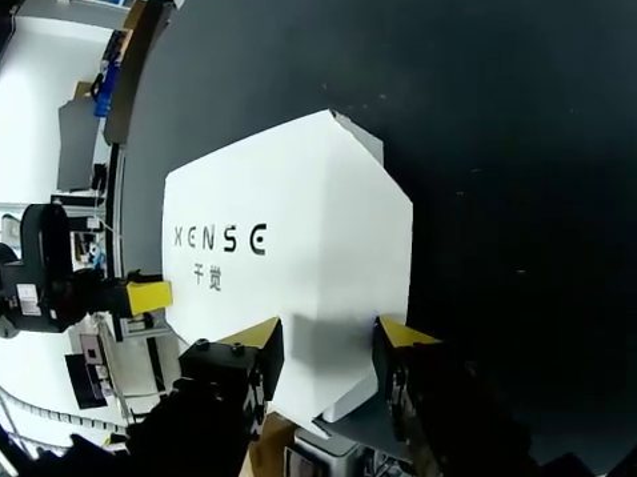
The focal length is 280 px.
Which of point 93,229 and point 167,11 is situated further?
point 167,11

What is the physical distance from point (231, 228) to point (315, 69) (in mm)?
120

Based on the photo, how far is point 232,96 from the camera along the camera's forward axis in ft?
0.775

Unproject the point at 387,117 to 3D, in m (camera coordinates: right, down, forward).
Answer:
(0.036, -0.063, 0.135)

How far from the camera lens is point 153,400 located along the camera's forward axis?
9.037 ft

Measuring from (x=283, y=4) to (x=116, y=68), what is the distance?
224.4 cm

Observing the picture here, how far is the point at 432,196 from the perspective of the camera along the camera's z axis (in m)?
0.121

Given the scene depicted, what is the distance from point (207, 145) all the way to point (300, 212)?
194mm

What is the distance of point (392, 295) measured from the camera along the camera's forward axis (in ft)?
0.386

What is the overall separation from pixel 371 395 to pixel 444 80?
170 mm

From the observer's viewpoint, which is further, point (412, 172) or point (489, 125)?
point (412, 172)

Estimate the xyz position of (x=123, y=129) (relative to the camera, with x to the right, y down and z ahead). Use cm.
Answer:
(-123.9, -65.5, 135.6)

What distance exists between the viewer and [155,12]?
4.483ft

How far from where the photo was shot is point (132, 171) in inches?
20.77

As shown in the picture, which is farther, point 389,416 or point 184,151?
point 184,151

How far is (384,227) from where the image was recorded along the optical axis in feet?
0.380

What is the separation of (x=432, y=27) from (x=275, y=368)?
0.607 feet

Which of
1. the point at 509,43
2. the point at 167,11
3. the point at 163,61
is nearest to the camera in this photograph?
the point at 509,43

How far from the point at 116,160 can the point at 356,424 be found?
1.456 metres

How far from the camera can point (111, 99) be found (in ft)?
4.007

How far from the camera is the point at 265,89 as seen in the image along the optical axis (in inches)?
7.98

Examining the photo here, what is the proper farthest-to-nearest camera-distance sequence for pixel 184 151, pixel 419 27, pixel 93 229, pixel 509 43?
pixel 93 229 → pixel 184 151 → pixel 419 27 → pixel 509 43

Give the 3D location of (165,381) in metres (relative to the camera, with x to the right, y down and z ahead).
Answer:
(-1.932, 1.827, 2.837)
